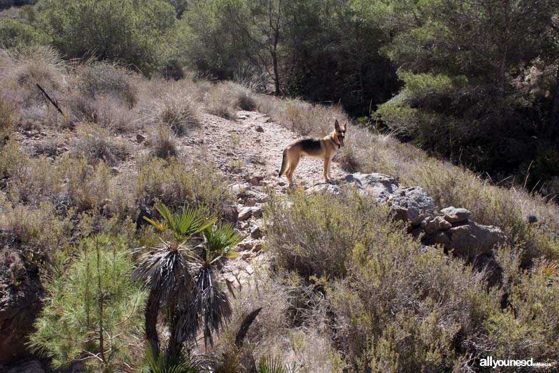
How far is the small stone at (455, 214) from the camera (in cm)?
412.1
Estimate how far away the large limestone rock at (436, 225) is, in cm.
410.5
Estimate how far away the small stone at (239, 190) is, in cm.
557.0
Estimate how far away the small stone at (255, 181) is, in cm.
620.7
